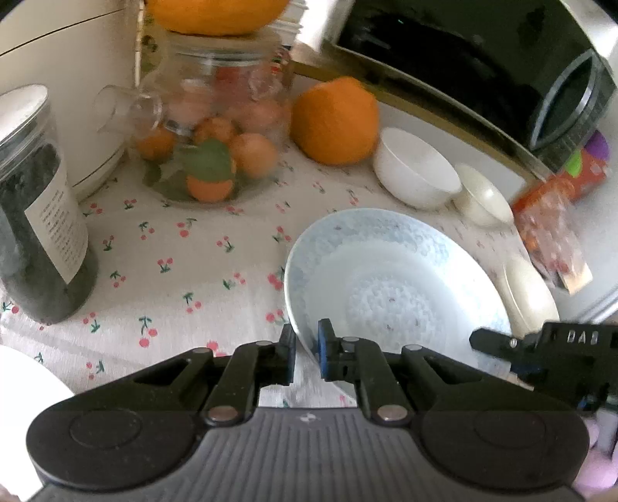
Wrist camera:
(1) Estimate, in the real 3D scene, the distance from the surface at (286,228) to the pale blue patterned plate at (390,286). [m]
Solution: roughly 0.093 metres
(2) depth of the surface at (209,119)
[m]
Solution: roughly 0.176 metres
(3) Please report how much more distance separates the camera from the surface at (263,192) than from the surface at (480,460). [m]
Solution: roughly 0.200 metres
(4) how far away is the black microwave at (483,66) from the camera in this shot
[m]
Solution: roughly 0.239 metres
(5) What is the distance between the camera and the pale blue patterned plate at (390,286)? [m]
Solution: roughly 0.213 metres
(6) Work out how far the surface at (406,413) is from the camera's viewpoint. [m]
Solution: roughly 0.058 metres
(7) Order the surface at (532,355) and the surface at (144,241) by distance to the camera: which is closest?
Solution: the surface at (532,355)
